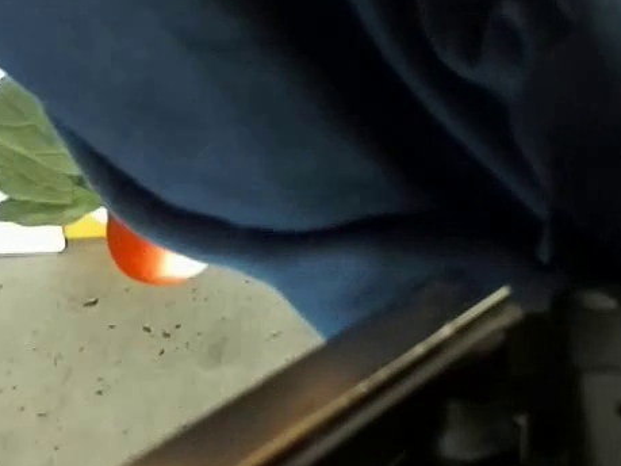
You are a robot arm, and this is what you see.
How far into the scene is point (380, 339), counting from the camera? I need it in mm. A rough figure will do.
That's 122 millimetres.
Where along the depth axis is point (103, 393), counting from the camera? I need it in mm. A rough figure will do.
I'd say 753 millimetres.
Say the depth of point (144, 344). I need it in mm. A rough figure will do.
Its depth is about 778 millimetres.
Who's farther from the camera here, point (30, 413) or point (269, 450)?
Point (30, 413) is further away.
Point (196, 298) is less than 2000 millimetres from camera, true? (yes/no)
Yes
